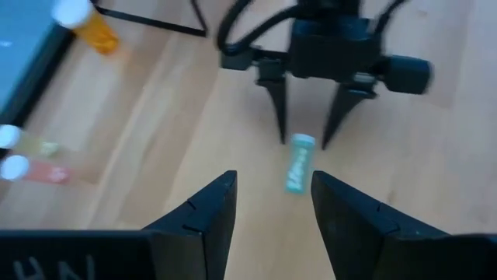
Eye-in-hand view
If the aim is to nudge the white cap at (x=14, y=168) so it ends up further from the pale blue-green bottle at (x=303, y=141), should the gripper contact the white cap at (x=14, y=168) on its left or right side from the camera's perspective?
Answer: right
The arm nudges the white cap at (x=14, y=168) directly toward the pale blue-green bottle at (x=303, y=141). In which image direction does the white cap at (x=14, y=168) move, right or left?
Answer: right
